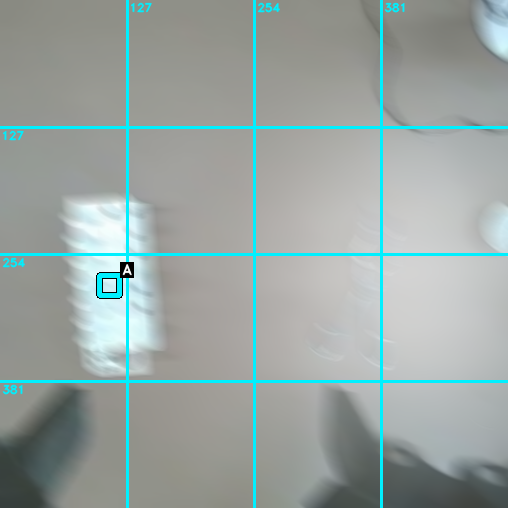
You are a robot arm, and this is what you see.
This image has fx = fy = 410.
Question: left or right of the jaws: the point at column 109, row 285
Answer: left

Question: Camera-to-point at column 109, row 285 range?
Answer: 0.516 meters

